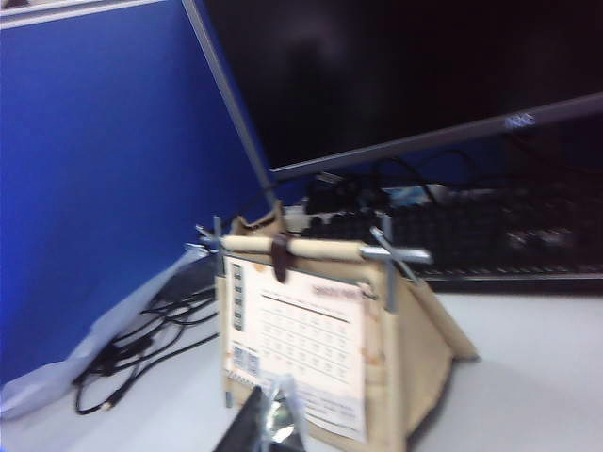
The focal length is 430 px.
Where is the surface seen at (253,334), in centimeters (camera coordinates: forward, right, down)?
(37.2, -4.6, 9.6)

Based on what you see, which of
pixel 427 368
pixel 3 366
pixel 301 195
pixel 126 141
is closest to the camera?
pixel 427 368

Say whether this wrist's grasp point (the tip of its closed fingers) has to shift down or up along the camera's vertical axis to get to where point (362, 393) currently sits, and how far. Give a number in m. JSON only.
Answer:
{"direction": "down", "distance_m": 0.076}

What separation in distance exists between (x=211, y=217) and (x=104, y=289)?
0.755 feet

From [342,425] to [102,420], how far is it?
0.30m

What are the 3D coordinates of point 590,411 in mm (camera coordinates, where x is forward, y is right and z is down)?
(284, 189, 124)

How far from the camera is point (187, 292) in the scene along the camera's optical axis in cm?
66.7

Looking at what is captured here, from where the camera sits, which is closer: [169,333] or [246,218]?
[169,333]

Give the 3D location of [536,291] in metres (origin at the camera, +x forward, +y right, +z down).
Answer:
(0.407, 0.217, 0.063)

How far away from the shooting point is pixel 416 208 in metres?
0.55

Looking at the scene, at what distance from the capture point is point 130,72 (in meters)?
0.69

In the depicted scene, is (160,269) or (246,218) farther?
(246,218)

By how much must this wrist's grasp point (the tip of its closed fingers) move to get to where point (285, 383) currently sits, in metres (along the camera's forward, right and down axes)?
(0.248, -0.008, 0.090)

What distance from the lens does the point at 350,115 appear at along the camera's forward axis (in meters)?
0.49

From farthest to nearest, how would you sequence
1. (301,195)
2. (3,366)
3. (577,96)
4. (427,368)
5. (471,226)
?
(301,195) → (3,366) → (471,226) → (577,96) → (427,368)

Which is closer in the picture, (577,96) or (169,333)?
(577,96)

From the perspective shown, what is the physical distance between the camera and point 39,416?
51.7 centimetres

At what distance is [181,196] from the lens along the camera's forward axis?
2.498ft

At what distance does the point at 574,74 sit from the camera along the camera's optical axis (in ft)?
1.27

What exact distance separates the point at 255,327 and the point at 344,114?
10.48 inches

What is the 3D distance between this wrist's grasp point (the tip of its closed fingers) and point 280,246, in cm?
23.1

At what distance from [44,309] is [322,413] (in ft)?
1.53

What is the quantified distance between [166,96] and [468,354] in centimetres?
62.9

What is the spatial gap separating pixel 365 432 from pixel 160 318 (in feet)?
1.38

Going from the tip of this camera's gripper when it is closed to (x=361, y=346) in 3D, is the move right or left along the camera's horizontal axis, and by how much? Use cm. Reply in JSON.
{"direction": "right", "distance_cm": 4.5}

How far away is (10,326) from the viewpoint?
0.56m

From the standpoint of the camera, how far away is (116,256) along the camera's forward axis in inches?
26.46
